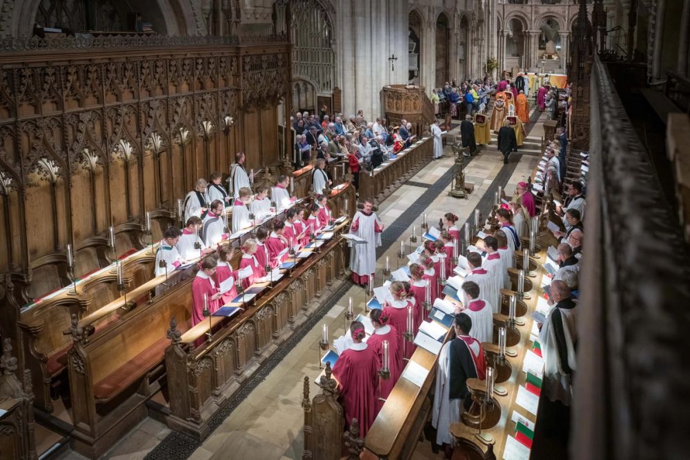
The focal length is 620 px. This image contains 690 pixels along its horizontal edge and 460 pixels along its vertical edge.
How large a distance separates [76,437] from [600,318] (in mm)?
7496

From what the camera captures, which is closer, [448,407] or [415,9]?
[448,407]

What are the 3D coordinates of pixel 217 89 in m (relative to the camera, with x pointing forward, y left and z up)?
(13.78, 2.84, 3.14)

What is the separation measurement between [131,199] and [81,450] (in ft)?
19.0

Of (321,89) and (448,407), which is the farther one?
(321,89)

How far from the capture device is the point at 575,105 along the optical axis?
49.7 feet

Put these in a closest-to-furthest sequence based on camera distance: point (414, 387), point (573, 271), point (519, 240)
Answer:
point (414, 387) → point (573, 271) → point (519, 240)

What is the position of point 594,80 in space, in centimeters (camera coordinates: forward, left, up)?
(718, -290, 174)

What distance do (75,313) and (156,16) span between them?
9004 millimetres

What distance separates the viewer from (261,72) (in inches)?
596

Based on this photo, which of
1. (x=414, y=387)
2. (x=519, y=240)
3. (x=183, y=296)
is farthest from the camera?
(x=519, y=240)

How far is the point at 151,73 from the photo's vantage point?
11.9 m

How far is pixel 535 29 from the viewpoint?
4759 cm

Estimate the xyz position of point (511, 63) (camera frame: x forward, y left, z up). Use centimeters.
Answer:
(5109, -1380, 1382)

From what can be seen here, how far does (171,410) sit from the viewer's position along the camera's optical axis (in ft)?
25.2

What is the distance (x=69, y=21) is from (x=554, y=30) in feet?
149

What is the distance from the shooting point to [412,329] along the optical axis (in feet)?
27.7

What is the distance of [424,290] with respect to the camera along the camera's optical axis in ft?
29.2

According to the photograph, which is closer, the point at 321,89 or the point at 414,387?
the point at 414,387

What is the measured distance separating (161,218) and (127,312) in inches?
177

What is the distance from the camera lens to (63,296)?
854cm

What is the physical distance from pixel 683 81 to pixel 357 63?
18.8m

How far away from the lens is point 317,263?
10914mm
